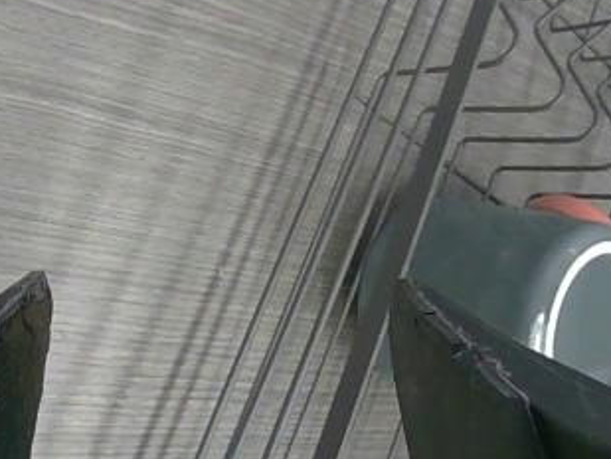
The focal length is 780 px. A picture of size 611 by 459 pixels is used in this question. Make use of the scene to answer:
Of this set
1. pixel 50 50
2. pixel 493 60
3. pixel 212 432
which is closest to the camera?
pixel 50 50

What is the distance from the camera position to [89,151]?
0.288 meters

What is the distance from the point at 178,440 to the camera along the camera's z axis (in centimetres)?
32.3

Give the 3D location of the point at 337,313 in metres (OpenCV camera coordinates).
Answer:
(0.014, 0.039, 0.368)

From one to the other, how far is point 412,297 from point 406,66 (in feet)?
0.869

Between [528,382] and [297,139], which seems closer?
[528,382]

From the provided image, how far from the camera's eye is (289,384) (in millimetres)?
354

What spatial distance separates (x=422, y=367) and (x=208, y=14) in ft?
0.738

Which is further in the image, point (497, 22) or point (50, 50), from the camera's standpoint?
point (497, 22)

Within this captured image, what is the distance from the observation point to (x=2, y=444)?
0.366 ft

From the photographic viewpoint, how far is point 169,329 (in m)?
0.315

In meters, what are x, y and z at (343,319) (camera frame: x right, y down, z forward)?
(0.017, 0.042, 0.367)

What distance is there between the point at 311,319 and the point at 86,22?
16.4 centimetres

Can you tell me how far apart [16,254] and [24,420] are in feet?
0.533

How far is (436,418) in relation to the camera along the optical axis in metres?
0.119

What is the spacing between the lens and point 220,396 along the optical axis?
31.4 cm

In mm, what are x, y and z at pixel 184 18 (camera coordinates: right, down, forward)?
(-49, -85, 307)

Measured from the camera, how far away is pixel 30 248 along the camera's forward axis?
0.910 ft

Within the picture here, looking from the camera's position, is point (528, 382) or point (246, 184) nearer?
point (528, 382)

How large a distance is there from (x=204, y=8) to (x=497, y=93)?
18.2 centimetres

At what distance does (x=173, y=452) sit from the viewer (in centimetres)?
32.1

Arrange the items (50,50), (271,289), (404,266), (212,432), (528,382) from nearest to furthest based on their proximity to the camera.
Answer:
(528,382) < (404,266) < (50,50) < (212,432) < (271,289)

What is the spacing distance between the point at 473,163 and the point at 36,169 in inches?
9.15
